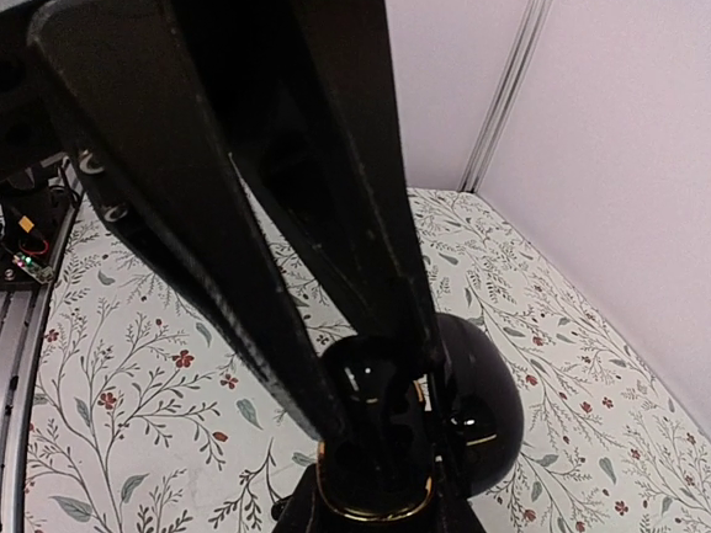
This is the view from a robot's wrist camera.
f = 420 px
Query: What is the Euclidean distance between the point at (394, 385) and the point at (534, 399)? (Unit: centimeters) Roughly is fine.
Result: Roughly 39cm.
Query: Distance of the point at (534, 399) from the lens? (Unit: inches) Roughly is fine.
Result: Roughly 16in.
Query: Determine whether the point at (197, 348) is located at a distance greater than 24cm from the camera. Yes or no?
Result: Yes.
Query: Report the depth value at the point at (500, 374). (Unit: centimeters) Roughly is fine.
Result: Roughly 8cm.
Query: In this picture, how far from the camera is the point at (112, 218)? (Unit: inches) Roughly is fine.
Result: Roughly 3in.
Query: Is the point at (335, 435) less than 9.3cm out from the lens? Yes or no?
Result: Yes.
